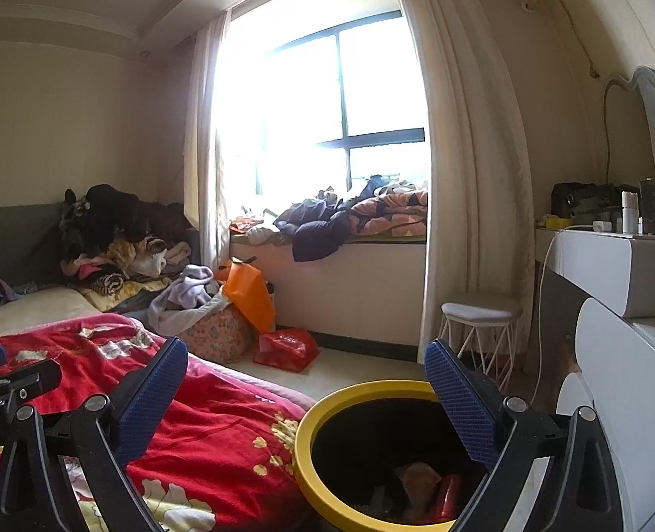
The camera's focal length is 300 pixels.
Input: Work out how far the spot at pixel x=196, y=222 is from the camera's viewpoint. Use m.
Output: 1.91 m.
Input: Give me the direct distance from the spot at pixel x=215, y=96 to the red quilt @ x=213, y=425. Use m.
Output: 2.16 m.
Input: Is the red quilt @ x=213, y=425 out past 0.6 m from the camera? Answer yes or no.
Output: No.
Input: Work out how far the spot at pixel x=276, y=495 is from the camera's viewpoint. Use m.
Output: 0.25 m.
Input: Which of the spot at pixel x=299, y=107 and the spot at pixel x=493, y=98 is at the front, depth-wise?
Output: The spot at pixel x=493, y=98.
Input: How far does the spot at pixel x=215, y=96 lie from the point of view of this shot? Use m.
Output: 1.78 m.
Input: hey which is further back, the spot at pixel x=345, y=91 or the spot at pixel x=273, y=238
Output: The spot at pixel x=345, y=91.
Input: Give an estimate of the distance between the spot at pixel x=299, y=107 and the spot at pixel x=276, y=495. Use m.
Output: 2.76 m.
